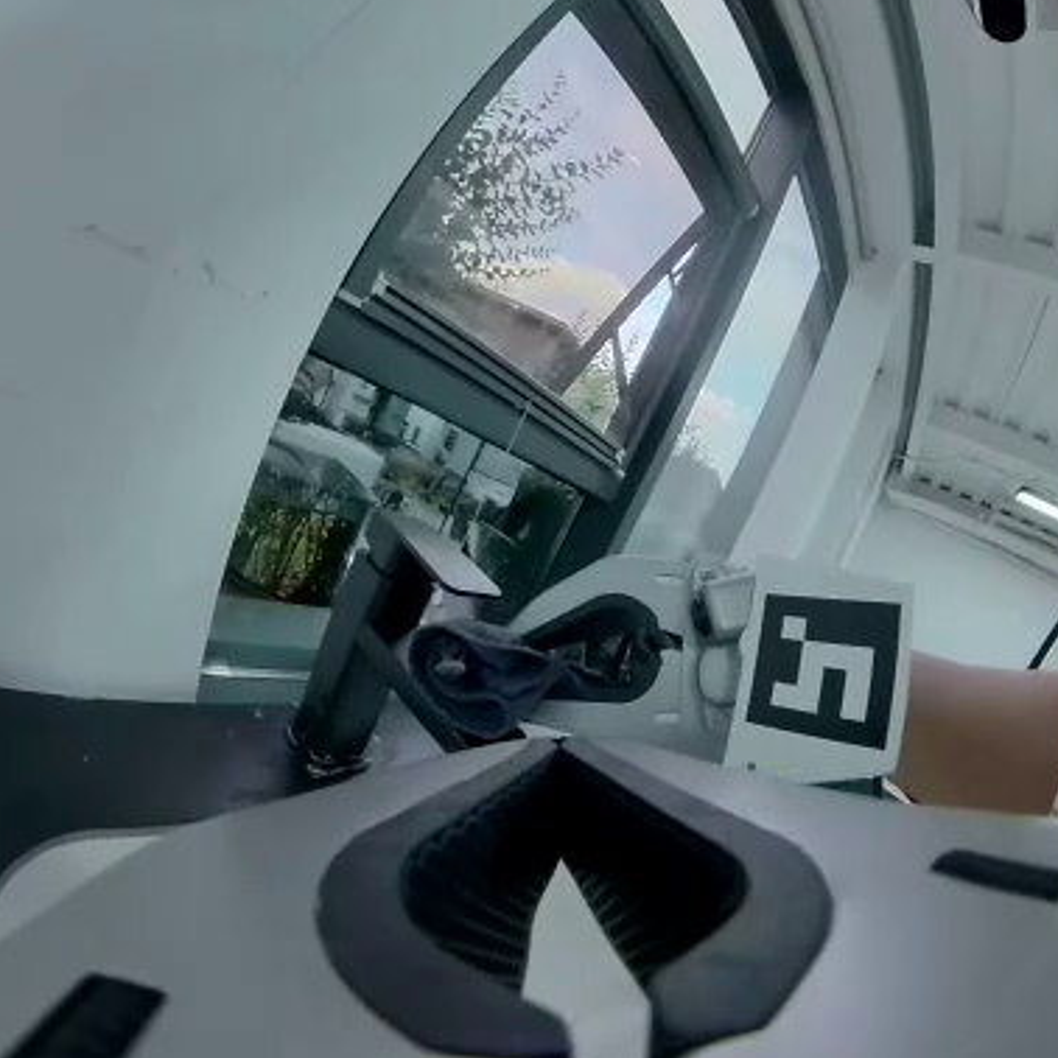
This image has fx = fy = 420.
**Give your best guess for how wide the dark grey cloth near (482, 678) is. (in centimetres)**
4.7 centimetres

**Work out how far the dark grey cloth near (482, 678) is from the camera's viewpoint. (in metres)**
0.184 metres

